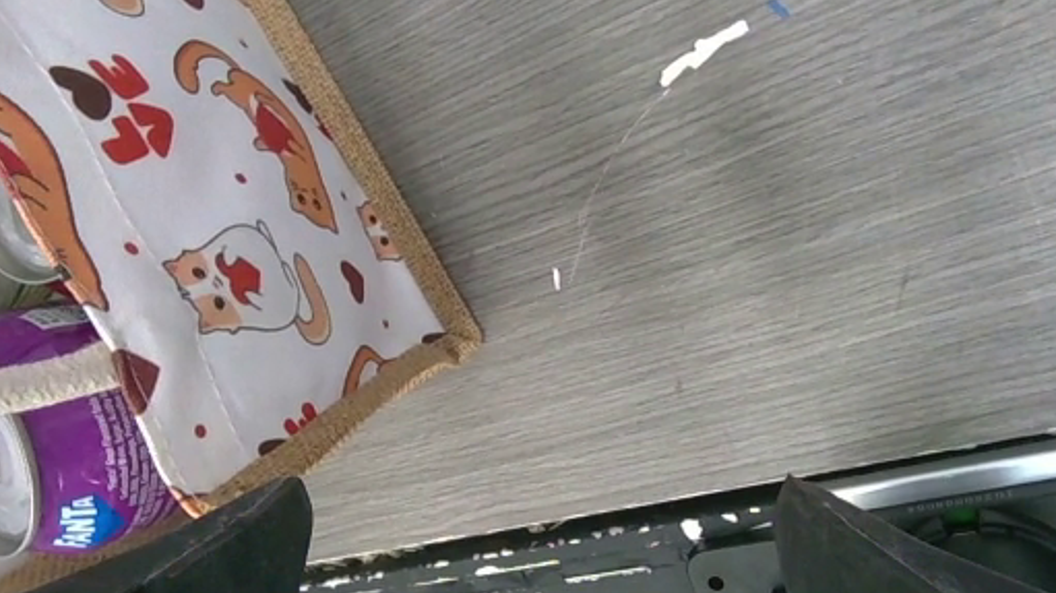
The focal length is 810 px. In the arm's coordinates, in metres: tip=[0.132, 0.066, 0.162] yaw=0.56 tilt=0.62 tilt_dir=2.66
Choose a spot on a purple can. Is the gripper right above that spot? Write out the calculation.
Purple can: pixel (63, 480)
Where the gripper would land: (695, 307)
Error right in the image ≈ -0.120 m
Error up in the image ≈ -0.014 m
Image right, in the arm's axes = (cos(yaw), sin(yaw)) = (cos(0.56), sin(0.56)) = (0.847, 0.531)
Image up, in the arm's axes = (-sin(yaw), cos(yaw)) = (-0.531, 0.847)
Move = error right * image right + error up * image up = -0.120 * (0.847, 0.531) + (-0.014) * (-0.531, 0.847) = (-0.094, -0.076) m
Target = tip + move = (0.132, 0.066) + (-0.094, -0.076) = (0.038, -0.010) m
Distance to move = sqrt((-0.094)^2 + (-0.076)^2) = 0.121 m
Lined up (within 0.02 m)? 0.121 >= 0.02, so no
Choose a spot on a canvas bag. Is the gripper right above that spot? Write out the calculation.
Canvas bag: pixel (129, 60)
Where the gripper would land: (695, 307)
Error right in the image ≈ -0.144 m
Error up in the image ≈ 0.081 m
Image right, in the arm's axes = (cos(yaw), sin(yaw)) = (cos(0.56), sin(0.56)) = (0.847, 0.531)
Image up, in the arm's axes = (-sin(yaw), cos(yaw)) = (-0.531, 0.847)
Move = error right * image right + error up * image up = -0.144 * (0.847, 0.531) + 0.081 * (-0.531, 0.847) = (-0.165, -0.008) m
Target = tip + move = (0.132, 0.066) + (-0.165, -0.008) = (-0.033, 0.058) m
Distance to move = sqrt((-0.165)^2 + (-0.008)^2) = 0.165 m
Lined up (within 0.02 m)? 0.165 >= 0.02, so no
